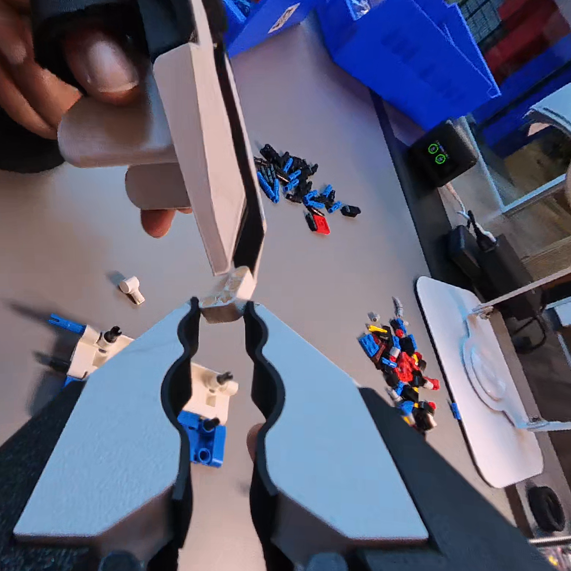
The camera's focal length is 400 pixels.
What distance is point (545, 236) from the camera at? 4513 mm.
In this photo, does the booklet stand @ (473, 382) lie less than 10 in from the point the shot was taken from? No.
